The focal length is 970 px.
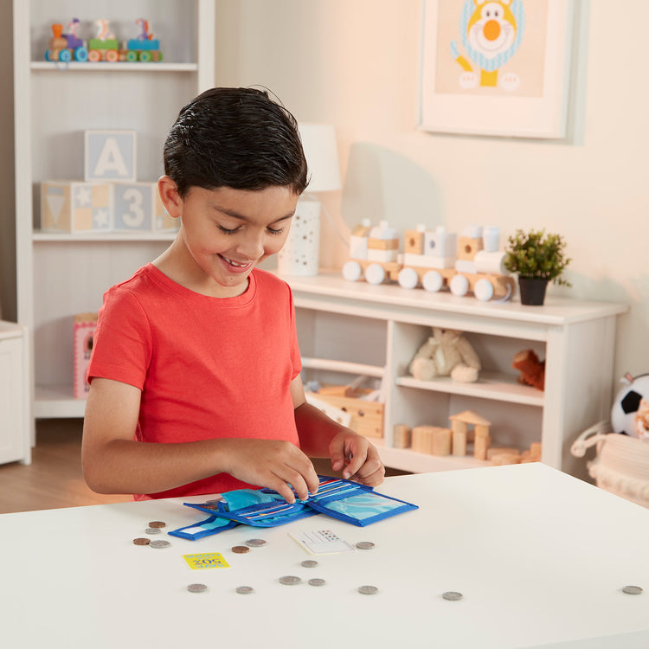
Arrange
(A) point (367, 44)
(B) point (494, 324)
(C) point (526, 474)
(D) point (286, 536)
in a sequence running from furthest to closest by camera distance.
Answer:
(A) point (367, 44) > (B) point (494, 324) > (C) point (526, 474) > (D) point (286, 536)

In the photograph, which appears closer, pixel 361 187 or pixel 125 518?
pixel 125 518

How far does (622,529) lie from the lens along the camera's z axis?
1120 mm

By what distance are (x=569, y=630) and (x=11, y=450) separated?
8.81 ft

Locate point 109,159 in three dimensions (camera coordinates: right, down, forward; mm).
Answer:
(-796, -610, 3572)

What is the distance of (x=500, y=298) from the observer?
115 inches

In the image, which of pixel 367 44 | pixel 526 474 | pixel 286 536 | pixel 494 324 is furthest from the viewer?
pixel 367 44

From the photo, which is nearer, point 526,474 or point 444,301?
point 526,474

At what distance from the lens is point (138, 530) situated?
1.06 m

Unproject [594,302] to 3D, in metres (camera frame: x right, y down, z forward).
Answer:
(0.82, -0.07, 2.94)

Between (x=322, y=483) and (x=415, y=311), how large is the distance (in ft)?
5.84

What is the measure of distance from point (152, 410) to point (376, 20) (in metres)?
2.48

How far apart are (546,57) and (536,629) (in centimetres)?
243

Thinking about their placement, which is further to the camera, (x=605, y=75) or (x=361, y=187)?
(x=361, y=187)

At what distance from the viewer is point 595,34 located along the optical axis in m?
2.88

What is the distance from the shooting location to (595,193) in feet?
9.64

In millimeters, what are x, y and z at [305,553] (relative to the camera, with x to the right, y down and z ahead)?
(-19, 239, 1008)

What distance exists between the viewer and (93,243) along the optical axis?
145 inches

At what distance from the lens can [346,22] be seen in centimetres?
349

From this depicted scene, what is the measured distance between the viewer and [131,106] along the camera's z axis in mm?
3658

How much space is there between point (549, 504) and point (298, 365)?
1.42 feet

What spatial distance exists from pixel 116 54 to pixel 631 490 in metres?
2.31

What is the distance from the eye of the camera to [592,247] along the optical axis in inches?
116
